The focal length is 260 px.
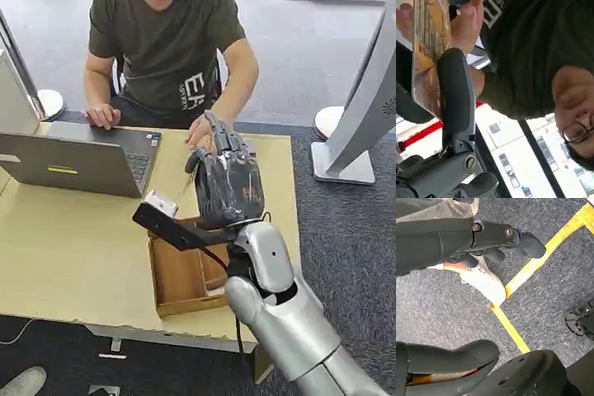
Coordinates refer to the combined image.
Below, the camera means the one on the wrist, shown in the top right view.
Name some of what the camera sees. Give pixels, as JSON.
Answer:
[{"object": "card", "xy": [428, 34]}]

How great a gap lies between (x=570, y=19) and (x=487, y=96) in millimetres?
337

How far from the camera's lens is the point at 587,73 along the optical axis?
0.810 m

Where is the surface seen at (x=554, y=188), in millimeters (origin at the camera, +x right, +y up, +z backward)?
(781, -1197, -3568)

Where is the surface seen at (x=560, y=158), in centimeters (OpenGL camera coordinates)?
(86.2, -81.0, -362.7)

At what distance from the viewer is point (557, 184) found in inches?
140.38

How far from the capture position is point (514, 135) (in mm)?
3772

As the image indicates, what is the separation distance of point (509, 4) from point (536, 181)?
123.56 inches

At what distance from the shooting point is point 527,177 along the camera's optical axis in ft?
11.943

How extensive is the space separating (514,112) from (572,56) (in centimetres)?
24.5

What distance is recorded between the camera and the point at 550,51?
2.710ft

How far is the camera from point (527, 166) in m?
3.669

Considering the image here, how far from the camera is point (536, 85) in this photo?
0.849 meters

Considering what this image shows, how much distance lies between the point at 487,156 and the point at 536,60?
307.3cm

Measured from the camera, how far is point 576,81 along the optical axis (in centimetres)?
77.9
